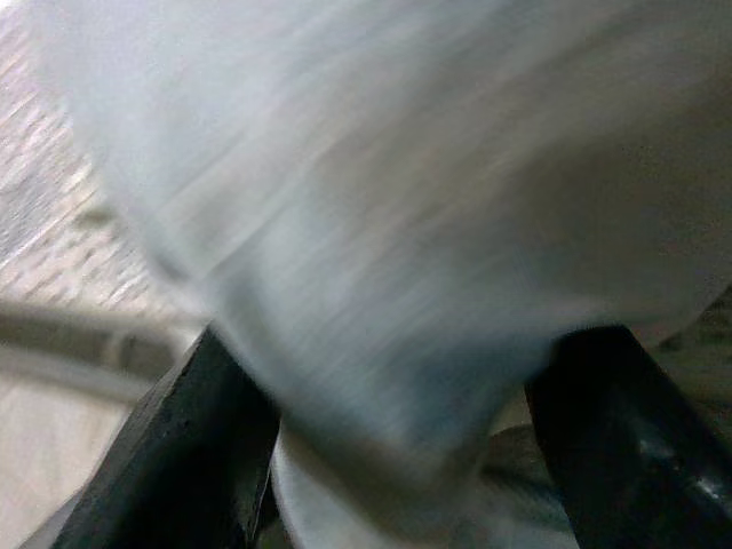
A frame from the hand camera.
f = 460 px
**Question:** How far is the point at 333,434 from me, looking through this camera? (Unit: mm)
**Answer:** 66 millimeters

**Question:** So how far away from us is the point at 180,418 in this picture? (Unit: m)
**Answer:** 0.061 meters

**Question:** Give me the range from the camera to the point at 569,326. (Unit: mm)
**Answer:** 63 millimeters

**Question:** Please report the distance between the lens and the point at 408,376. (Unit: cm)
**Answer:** 6.1 centimeters

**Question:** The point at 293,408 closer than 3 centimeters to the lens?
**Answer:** no

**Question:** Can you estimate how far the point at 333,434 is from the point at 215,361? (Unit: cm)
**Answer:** 1.9 centimeters

